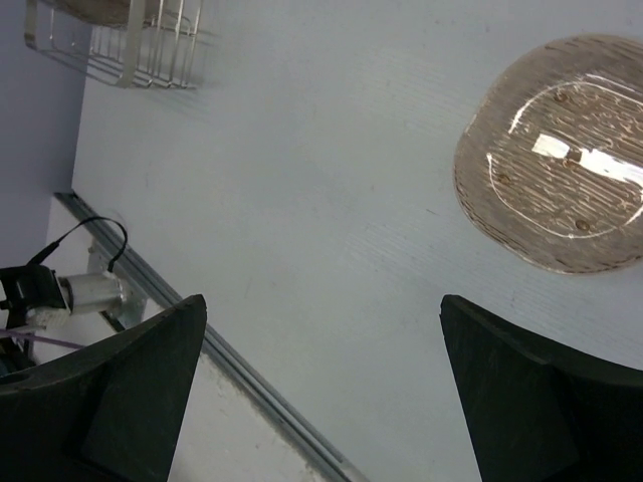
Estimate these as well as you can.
The depth of the rack at 131,45 is 41.1 centimetres.
From the viewpoint of this photo, the metal rail at 247,379 is 49.6 centimetres away.
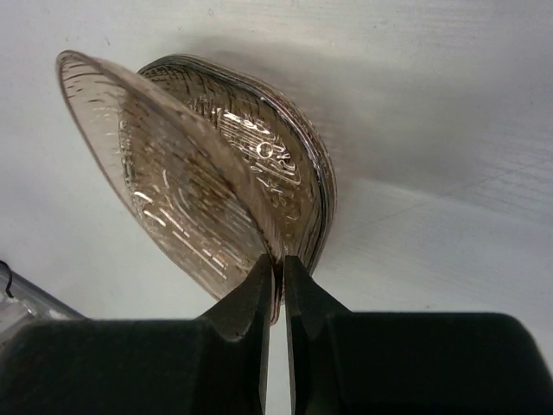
The depth of the spot at pixel 194,243 is 18.5 centimetres.
From the viewpoint of this photo, the spot at pixel 24,51 is 27.0 centimetres away.
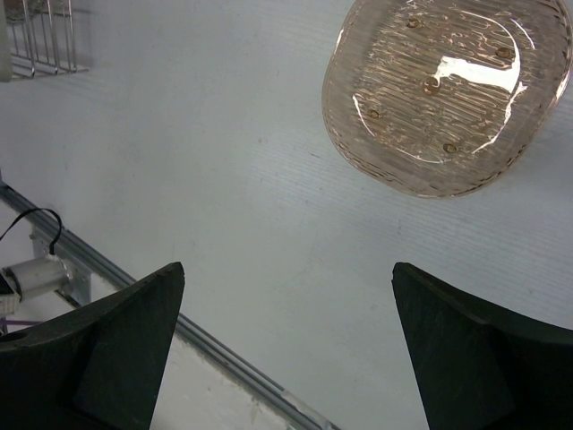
The depth of the rack at 45,40 is 50.7 centimetres.
From the viewpoint of this photo, the spot at pixel 489,368 is 7.8 centimetres away.
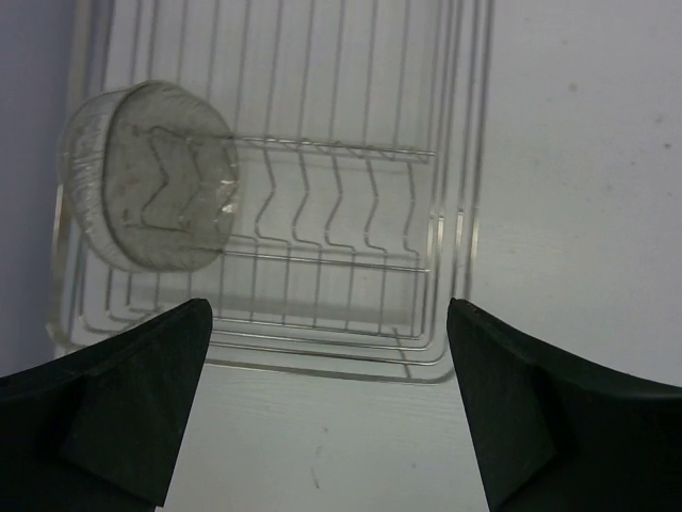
The depth of the dish rack at 352,213 is 40.7 centimetres.
From the viewpoint of this photo, the spot at pixel 343,180 is 40.7 centimetres away.
